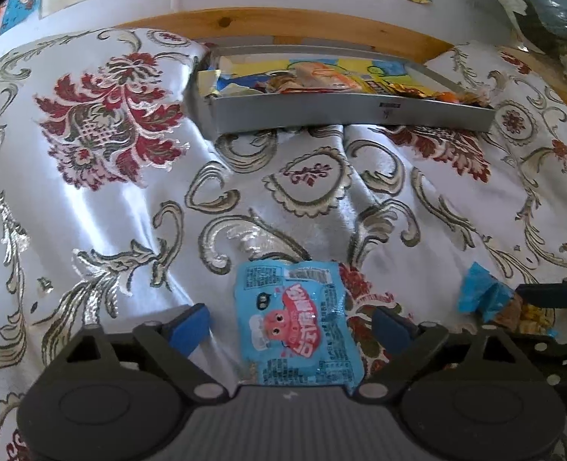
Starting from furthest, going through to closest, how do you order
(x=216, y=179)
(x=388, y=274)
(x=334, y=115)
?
(x=334, y=115)
(x=216, y=179)
(x=388, y=274)

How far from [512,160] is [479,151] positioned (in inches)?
2.34

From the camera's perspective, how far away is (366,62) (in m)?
0.423

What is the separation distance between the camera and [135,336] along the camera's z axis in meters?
0.084

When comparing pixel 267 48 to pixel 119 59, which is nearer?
pixel 119 59

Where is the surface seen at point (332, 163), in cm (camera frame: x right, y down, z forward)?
(3.6, -5.0, 20.0)

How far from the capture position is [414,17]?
0.438m

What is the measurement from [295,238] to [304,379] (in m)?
0.088

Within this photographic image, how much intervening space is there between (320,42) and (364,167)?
0.346 m

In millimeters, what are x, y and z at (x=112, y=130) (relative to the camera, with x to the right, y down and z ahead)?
(-147, -87, 198)

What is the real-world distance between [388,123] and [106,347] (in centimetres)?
29.0

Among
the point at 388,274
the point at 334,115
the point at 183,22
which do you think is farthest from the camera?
the point at 183,22

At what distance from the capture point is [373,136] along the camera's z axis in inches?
9.24

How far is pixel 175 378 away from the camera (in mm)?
63

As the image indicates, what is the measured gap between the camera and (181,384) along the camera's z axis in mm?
61

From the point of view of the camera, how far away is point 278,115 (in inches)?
9.45

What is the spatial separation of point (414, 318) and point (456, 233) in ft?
0.278

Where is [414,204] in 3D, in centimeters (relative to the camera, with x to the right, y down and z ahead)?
(10.1, -2.1, 19.9)

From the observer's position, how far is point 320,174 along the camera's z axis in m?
0.194

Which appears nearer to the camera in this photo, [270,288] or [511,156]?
[270,288]

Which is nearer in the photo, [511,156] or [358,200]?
[358,200]

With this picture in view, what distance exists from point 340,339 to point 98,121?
0.255 meters

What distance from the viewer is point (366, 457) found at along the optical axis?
0.120ft
